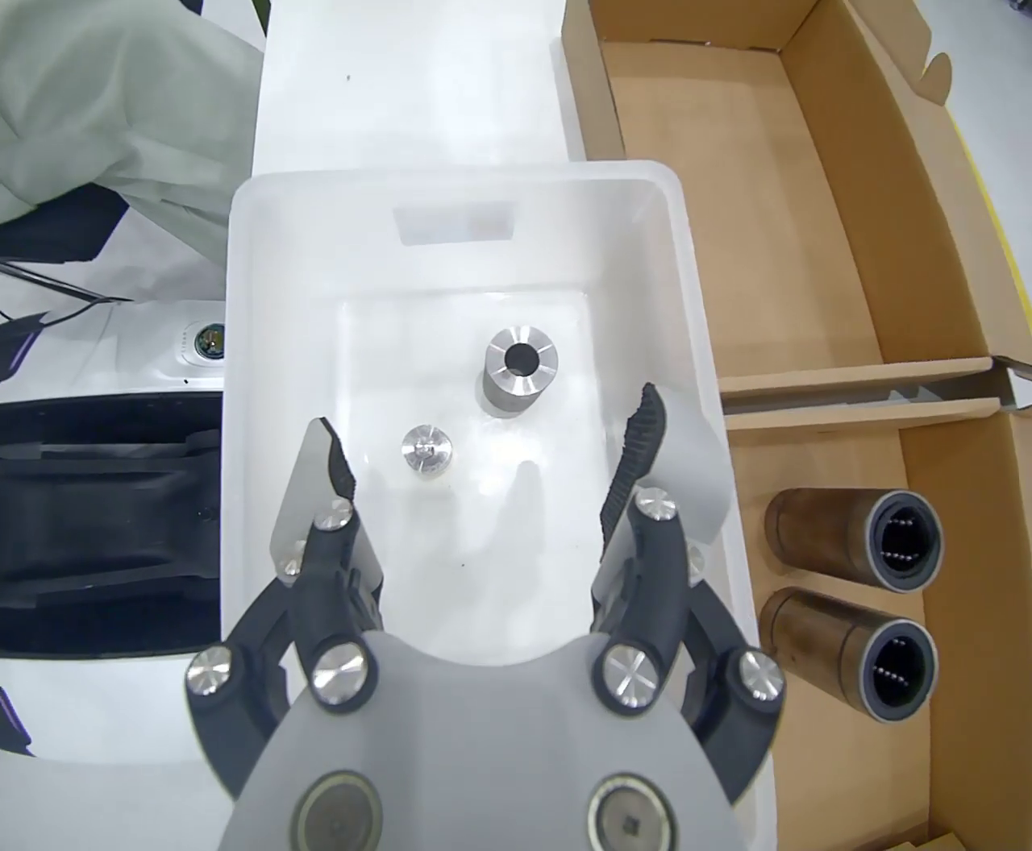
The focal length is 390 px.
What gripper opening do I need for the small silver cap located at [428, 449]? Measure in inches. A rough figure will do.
1 in
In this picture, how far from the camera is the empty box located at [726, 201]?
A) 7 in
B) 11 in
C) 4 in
B)
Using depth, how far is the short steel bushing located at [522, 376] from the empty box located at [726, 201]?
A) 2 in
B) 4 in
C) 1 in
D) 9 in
D)
